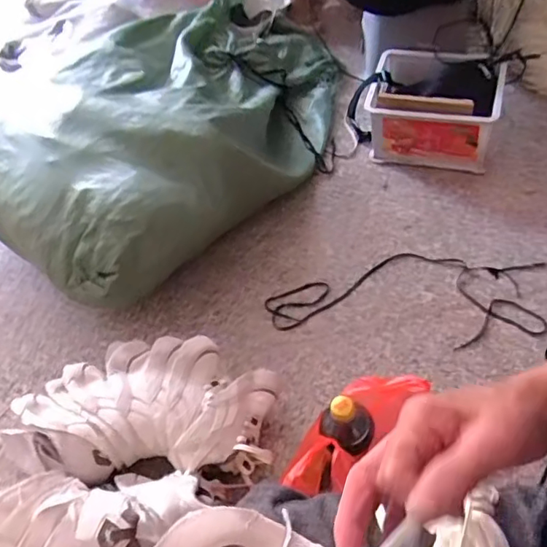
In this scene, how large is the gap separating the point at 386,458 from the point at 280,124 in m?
1.177

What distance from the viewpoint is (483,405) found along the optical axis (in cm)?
29.1

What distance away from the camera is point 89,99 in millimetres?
1114

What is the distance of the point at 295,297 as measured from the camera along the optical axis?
3.568 ft

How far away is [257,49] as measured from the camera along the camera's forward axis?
147.9 cm

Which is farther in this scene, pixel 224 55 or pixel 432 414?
pixel 224 55

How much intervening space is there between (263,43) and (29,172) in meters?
0.748

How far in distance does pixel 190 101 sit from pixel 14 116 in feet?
1.385

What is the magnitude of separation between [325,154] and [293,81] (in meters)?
0.323

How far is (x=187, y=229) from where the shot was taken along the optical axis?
3.602ft

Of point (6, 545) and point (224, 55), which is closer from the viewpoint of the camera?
point (6, 545)

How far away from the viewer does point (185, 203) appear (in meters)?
1.069

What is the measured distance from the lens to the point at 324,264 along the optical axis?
1.127 meters

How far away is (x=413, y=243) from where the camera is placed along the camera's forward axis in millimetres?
1120

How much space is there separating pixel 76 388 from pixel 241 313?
33.6 centimetres

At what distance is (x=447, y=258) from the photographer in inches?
42.46

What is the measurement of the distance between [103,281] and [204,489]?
395 millimetres

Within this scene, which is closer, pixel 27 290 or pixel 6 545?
pixel 6 545

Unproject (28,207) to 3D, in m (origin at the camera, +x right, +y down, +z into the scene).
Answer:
(-0.431, -0.116, 1.014)

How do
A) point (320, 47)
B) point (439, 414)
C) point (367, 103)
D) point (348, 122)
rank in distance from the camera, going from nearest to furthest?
point (439, 414) < point (367, 103) < point (348, 122) < point (320, 47)

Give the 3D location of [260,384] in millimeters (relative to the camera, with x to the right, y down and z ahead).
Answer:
(-21, 185, 898)

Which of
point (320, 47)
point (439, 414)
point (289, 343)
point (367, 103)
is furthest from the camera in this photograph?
point (320, 47)

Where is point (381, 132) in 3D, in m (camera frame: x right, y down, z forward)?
(0.247, -0.319, 1.211)
